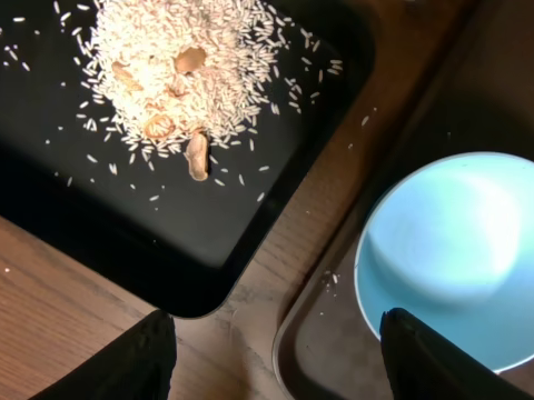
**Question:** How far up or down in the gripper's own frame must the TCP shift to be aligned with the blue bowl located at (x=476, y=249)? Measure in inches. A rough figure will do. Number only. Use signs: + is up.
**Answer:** -2

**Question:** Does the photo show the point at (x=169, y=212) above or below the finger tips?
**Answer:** above

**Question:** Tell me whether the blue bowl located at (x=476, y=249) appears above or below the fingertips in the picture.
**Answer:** above

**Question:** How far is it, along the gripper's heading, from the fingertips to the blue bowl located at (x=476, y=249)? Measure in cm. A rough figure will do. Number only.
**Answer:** 12

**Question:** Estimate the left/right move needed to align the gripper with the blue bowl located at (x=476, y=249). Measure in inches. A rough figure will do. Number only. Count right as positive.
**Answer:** 5

